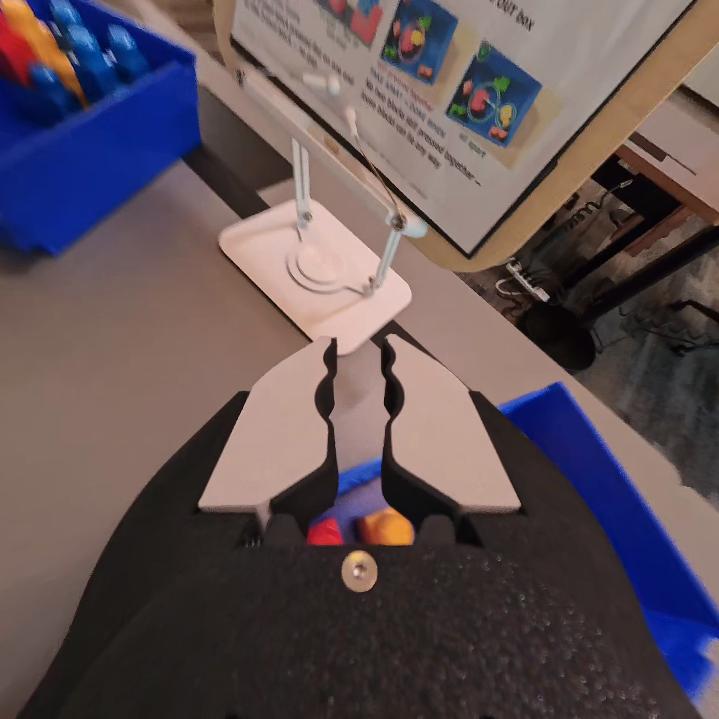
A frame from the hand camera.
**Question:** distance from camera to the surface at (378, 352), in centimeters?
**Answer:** 37.2 cm

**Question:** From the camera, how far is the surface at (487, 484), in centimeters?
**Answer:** 6.7 cm

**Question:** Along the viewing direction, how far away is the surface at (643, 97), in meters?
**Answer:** 0.149 m

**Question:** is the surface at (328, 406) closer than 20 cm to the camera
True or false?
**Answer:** true

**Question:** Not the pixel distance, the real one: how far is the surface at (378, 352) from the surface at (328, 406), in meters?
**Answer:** 0.271 m

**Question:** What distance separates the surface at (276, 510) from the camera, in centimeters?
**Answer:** 6.4 cm

